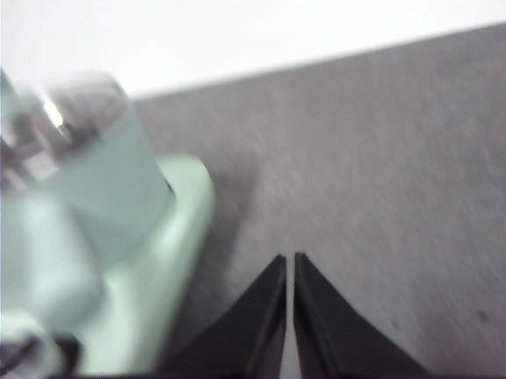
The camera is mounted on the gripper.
**I need to line up with the steamer near (x=92, y=169). How far sideways? Measure in mm.**
My estimate is 121 mm to the left.

**How far does the hand have to reach forward to get level with the steamer near (x=92, y=169)? Measure in mm.**
The steamer near (x=92, y=169): 125 mm.

